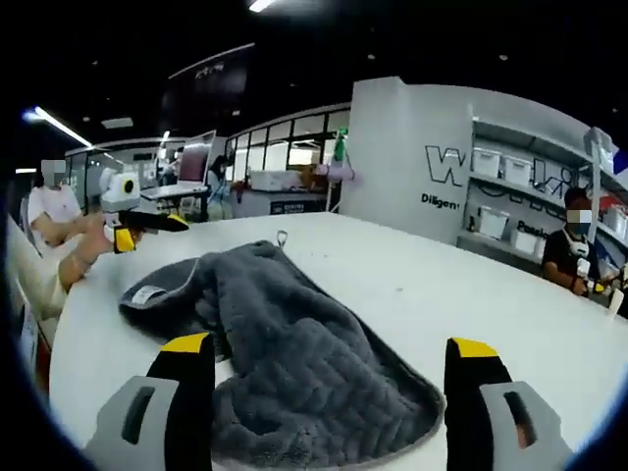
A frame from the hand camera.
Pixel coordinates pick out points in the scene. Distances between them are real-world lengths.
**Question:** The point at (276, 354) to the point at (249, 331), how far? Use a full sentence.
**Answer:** The estimated distance from the point at (249, 331) to the point at (276, 354) is 0.04 m.

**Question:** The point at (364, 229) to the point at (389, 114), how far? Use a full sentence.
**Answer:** The estimated distance from the point at (389, 114) to the point at (364, 229) is 2.31 m.

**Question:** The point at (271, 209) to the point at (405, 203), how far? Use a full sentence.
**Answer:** The estimated distance from the point at (405, 203) to the point at (271, 209) is 1.68 m.

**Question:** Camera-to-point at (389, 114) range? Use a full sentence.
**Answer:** By my estimate, the point at (389, 114) is 2.31 m from the camera.

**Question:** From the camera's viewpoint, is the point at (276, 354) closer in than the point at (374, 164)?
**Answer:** Yes.

